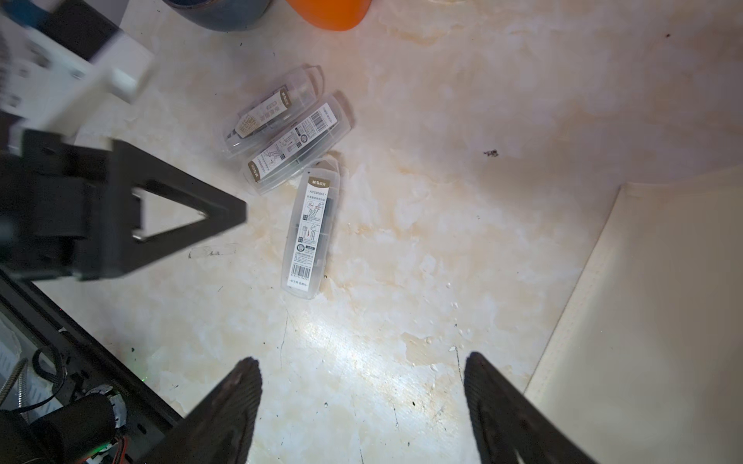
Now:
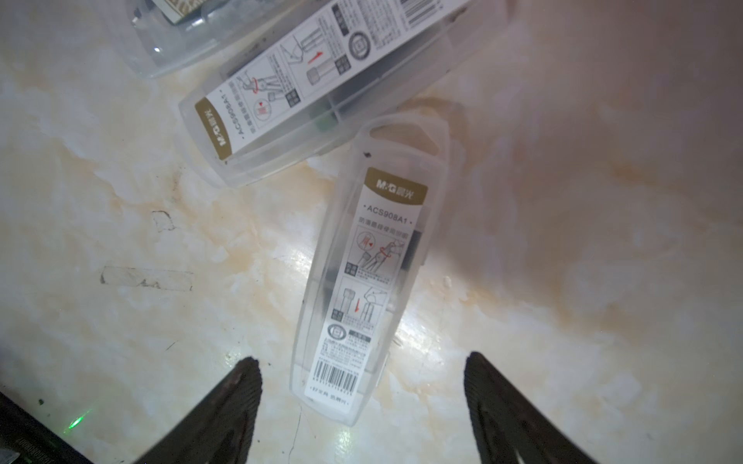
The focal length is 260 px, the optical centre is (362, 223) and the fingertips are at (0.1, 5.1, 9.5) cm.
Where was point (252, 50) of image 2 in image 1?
[269, 143]
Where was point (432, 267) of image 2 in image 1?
[342, 219]
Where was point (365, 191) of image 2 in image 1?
[308, 185]
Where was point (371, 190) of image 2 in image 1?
[310, 184]
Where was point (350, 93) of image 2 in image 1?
[301, 153]
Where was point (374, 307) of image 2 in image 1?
[315, 232]
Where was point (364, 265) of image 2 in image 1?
[310, 214]
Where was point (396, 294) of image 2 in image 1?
[324, 228]
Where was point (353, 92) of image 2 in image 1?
[303, 152]
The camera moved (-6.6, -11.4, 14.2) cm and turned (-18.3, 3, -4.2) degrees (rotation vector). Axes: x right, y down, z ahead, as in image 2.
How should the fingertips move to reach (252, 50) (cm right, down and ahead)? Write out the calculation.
In image 1: (269, 143)
Lens distortion: small, but non-square pixels can throw off triangulation
Depth by eye: about 10.9 cm
Right of the camera: about -4.6 cm
Down from the camera: about -6.8 cm
From the fingertips = (right, down, depth) - fingertips = (-4.6, -6.8, 10.9) - (0.1, 5.1, 9.5) = (-4.7, -11.9, 1.4) cm
Is that point where the fingertips would close? no
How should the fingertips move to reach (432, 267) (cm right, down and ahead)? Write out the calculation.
In image 1: (342, 219)
Lens distortion: small
Without the rotation = (342, 219) rotated by (18.3, -3, 4.2) degrees = (330, 130)
Parallax in y = 130 - 267 = -137 px
Pixels from centre = 130 - 223 = -93 px
Depth = (focal length * move down - pixels from centre * move ahead) / parallax = (260 * (-11.4) - (-93) * 14.2) / (-137) = (-2964 - (-1320.6)) / (-137) = -1643.4 / (-137) = 12.0 cm
Right of the camera = (x - centre x) * depth / focal length = (432 - 362) * 12.0 / 260 = 3.2 cm
Down from the camera = (y - centre y) * depth / focal length = (267 - 223) * 12.0 / 260 = 2.0 cm
From the fingertips = (right, down, depth) - fingertips = (3.2, 2.0, 12.0) - (0.1, 5.1, 9.5) = (3.1, -3.1, 2.5) cm
Is that point where the fingertips would close? no
